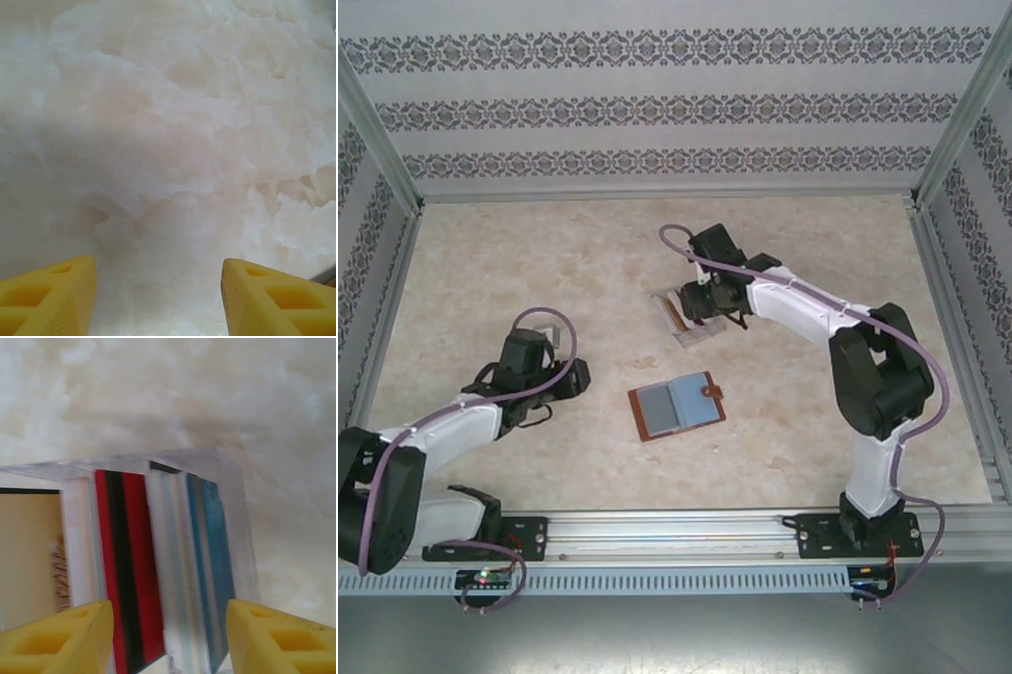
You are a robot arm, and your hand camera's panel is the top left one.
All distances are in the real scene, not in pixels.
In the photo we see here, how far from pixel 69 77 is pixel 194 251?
101 mm

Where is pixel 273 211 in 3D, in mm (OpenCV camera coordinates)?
(61, 25, 161)

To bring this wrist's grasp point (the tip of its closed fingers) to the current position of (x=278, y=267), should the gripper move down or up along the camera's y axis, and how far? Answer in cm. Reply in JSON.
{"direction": "down", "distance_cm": 2.1}

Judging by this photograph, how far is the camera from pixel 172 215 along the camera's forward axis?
134mm

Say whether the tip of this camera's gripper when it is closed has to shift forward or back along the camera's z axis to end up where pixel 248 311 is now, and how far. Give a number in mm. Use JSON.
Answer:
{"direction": "back", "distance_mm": 25}

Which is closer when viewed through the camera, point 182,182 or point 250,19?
point 182,182

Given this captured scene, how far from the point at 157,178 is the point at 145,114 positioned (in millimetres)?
32

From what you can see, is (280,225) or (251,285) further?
(280,225)

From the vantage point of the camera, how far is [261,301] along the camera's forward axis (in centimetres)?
6.4

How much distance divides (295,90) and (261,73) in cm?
2.9

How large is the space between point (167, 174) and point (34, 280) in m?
0.079

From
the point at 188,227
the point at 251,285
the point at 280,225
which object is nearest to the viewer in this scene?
the point at 251,285

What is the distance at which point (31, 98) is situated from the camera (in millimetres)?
115

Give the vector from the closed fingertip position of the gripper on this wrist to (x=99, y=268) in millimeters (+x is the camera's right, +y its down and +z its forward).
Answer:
(-26, 8, 22)

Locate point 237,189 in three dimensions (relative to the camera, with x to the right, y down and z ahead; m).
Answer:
(0.038, 0.012, 0.152)

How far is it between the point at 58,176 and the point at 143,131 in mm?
45

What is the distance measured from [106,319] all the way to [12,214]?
0.058 m

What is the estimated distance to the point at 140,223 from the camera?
4.97 inches

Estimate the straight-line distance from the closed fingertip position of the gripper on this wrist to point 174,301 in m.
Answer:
0.043

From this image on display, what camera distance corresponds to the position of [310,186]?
0.177m

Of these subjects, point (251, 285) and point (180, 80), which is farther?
point (180, 80)

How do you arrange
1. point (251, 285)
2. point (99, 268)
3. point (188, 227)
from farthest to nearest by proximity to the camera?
point (188, 227) → point (99, 268) → point (251, 285)

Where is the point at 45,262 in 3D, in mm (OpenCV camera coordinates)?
(-49, 38, 107)

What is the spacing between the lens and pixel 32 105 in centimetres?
11.4

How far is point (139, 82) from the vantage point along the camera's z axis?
13.8 centimetres

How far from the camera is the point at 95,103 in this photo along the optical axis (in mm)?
126

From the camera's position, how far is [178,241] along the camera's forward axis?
133 millimetres
